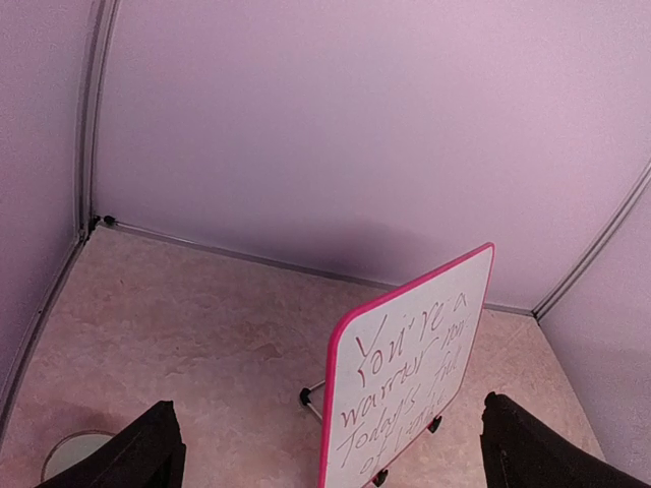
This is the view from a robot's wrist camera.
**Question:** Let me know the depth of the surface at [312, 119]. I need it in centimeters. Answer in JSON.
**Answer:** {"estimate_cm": 53.0}

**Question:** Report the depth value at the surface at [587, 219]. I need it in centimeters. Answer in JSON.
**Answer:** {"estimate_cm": 75.8}

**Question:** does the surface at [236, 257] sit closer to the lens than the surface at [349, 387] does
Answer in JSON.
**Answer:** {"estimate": false}

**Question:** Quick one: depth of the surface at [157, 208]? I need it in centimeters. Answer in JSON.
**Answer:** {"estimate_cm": 58.8}

